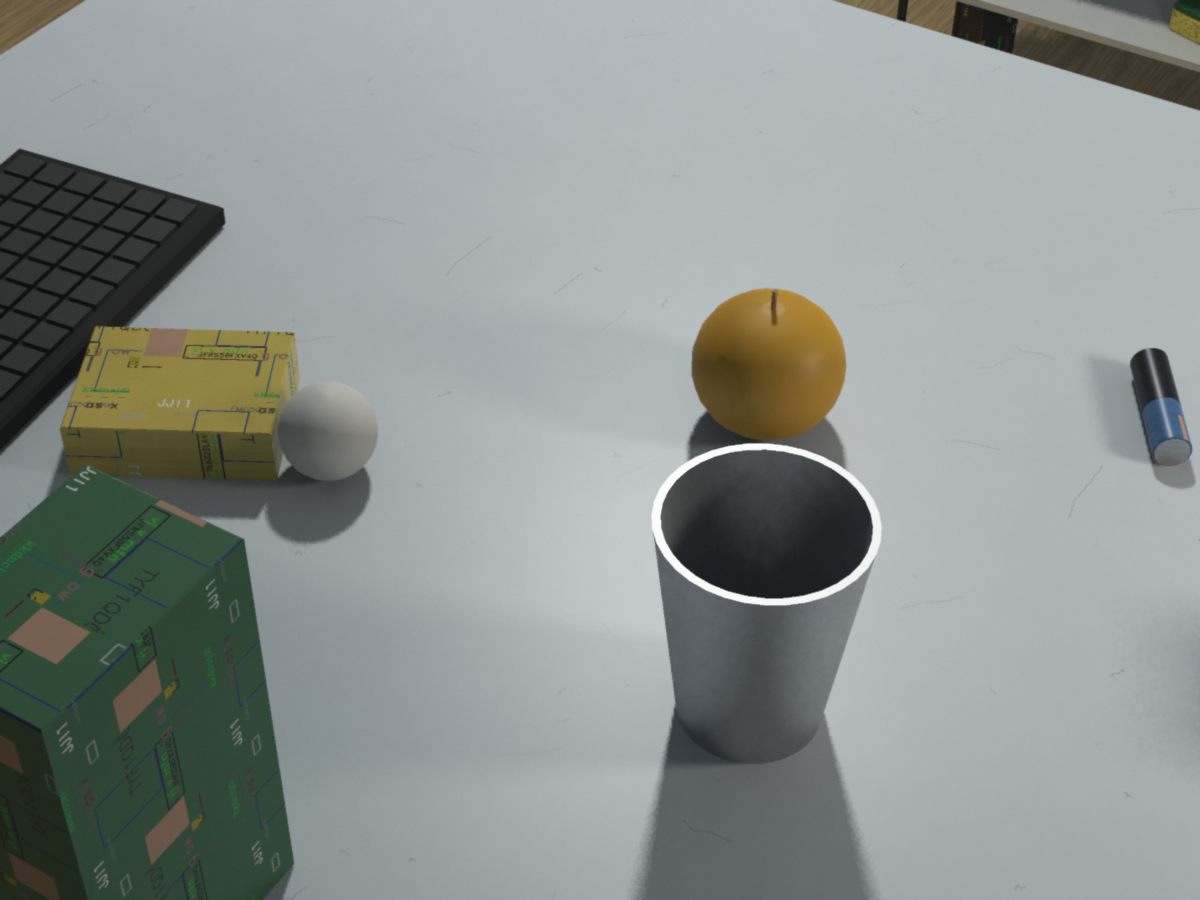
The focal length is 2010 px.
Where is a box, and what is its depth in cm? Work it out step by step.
Location: (181, 403)
Opposite edges: (70, 399), (284, 406)
Span in the image = √((284 − 70)² + (406 − 399)²) = 214 px
Real span ≈ 9.8 cm
Distance from the camera = focal length × real span ÷ span in the image = 2010 × 9.8 ÷ 214 = 92.0 cm
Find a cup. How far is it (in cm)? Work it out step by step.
Location: (765, 549)
Opposite edges: (695, 742), (791, 447)
Span in the image = √((791 − 695)² + (742 − 447)²) = 310 px
Real span ≈ 12.5 cm
Distance from the camera = focal length × real span ÷ span in the image = 2010 × 12.5 ÷ 310 = 81.0 cm
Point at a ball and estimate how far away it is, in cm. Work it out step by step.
Location: (328, 431)
Opposite edges: (278, 431), (377, 431)
Span in the image = 377 − 278 = 99 px
Real span ≈ 4.4 cm
Distance from the camera = focal length × real span ÷ span in the image = 2010 × 4.4 ÷ 99 = 89.3 cm
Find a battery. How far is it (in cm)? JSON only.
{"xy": [1160, 407], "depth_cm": 93.8}
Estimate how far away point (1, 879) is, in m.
0.671
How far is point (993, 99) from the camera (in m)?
1.163
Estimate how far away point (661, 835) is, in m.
0.777
